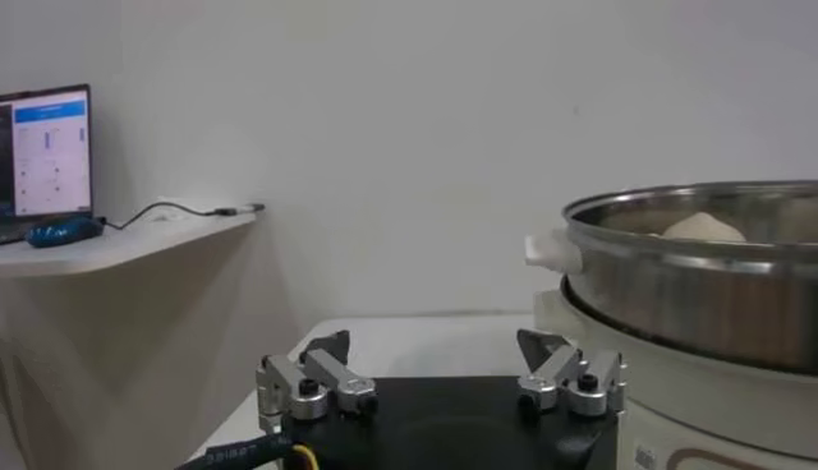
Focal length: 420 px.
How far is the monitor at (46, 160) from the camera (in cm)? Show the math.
Physical size ≈ 22.6 cm
Endpoints: (46, 91), (46, 215)
Apparent size = 215 - 91 = 124 px
Depth = focal length × physical size / apparent size = 420 × 22.6 / 124 = 76.5 cm
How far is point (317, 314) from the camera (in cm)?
79.7
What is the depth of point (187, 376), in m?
0.885
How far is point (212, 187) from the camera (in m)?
0.773
